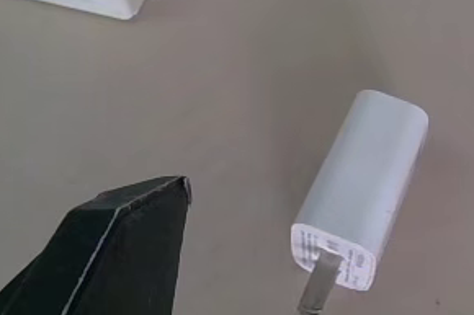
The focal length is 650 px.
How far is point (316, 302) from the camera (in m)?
0.184
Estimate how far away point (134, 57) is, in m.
0.228
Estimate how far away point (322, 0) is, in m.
0.244
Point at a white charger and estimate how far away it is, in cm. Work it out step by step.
Pixel: (345, 222)
Edge pixels: (309, 191), (393, 222)
Apparent size = sqrt((393 - 309)^2 + (222 - 191)^2) = 90 px
Actual size: about 2.5 cm
Distance from the camera = focal length * actual size / apparent size = 650 * 2.5 / 90 = 18.1 cm
